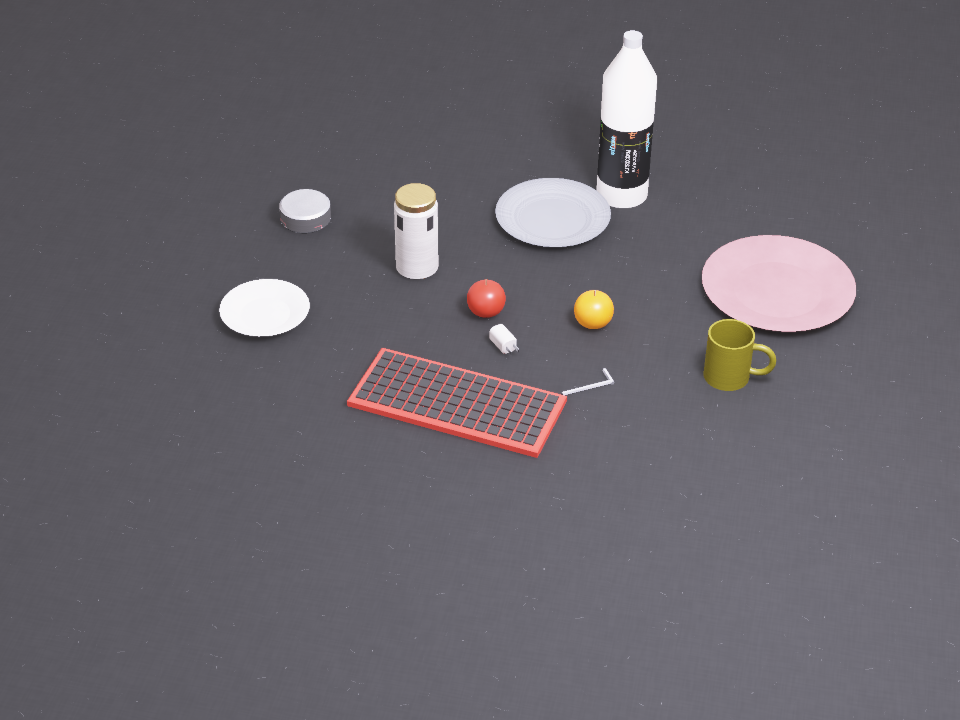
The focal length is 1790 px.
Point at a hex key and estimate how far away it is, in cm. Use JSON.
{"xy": [591, 386], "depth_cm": 270.2}
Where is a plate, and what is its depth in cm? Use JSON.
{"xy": [264, 307], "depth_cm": 284.0}
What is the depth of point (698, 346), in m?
2.780
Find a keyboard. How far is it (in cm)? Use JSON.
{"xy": [458, 402], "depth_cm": 265.7}
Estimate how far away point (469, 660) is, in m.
2.314
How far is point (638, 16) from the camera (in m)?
3.522
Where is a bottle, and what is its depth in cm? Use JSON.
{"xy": [626, 125], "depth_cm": 293.8}
